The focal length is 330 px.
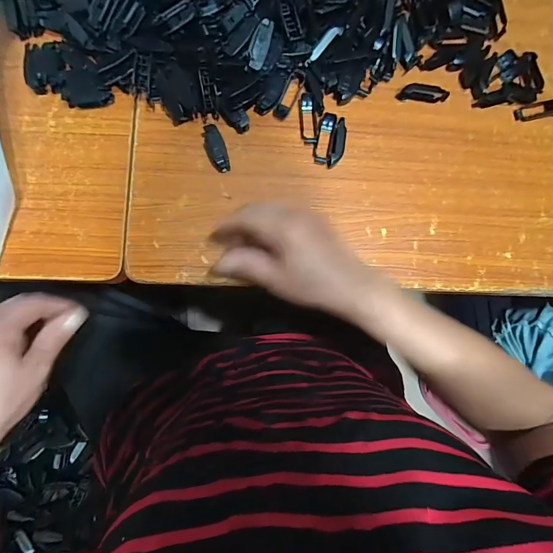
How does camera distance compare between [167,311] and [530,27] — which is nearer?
[530,27]

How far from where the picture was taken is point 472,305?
86.2 cm

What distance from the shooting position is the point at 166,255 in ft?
1.143

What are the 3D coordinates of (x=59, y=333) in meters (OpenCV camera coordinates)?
(-0.193, 0.051, 0.294)

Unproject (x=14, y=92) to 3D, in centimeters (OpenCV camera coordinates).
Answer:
(-28.2, -19.8, 35.7)

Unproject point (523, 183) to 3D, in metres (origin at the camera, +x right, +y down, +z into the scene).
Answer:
(0.289, -0.109, 0.386)

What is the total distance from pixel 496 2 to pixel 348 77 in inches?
8.39

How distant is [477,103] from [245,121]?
0.906 ft

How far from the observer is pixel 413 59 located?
1.278 ft

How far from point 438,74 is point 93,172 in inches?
16.27

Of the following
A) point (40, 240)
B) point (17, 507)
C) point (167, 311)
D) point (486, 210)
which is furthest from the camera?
point (167, 311)

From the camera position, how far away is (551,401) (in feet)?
0.906

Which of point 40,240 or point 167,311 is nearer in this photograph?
point 40,240

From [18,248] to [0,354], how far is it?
134 millimetres

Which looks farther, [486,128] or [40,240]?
[486,128]

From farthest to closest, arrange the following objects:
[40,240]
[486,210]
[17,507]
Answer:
[17,507], [486,210], [40,240]

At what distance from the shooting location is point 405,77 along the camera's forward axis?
396mm

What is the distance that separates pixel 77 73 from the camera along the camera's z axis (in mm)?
349

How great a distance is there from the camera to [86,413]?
43.3 centimetres

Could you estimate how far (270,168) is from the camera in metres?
0.371

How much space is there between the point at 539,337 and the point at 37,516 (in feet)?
3.216

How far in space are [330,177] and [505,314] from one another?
1.600 ft

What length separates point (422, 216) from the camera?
14.79 inches
